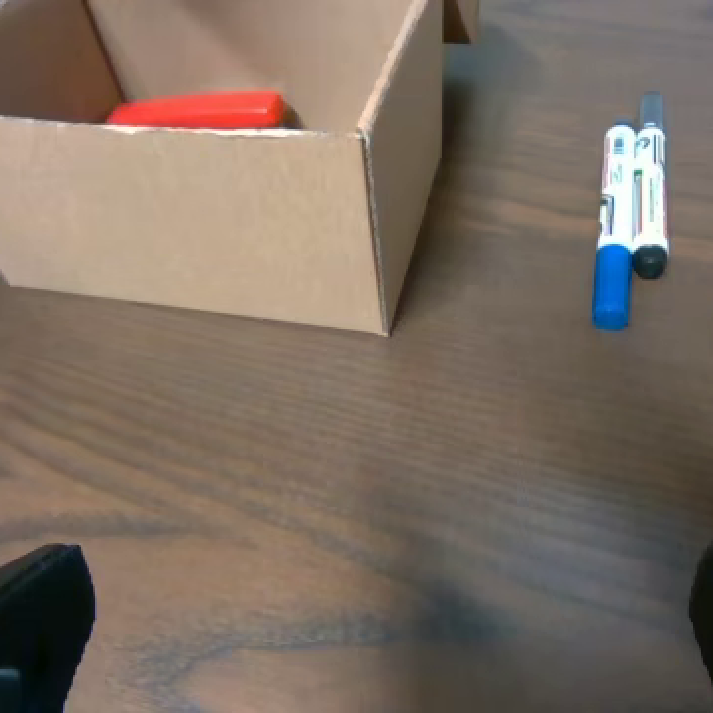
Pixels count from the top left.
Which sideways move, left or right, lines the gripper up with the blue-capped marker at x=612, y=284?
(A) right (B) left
A
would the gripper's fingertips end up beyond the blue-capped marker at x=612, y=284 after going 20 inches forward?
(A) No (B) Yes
B
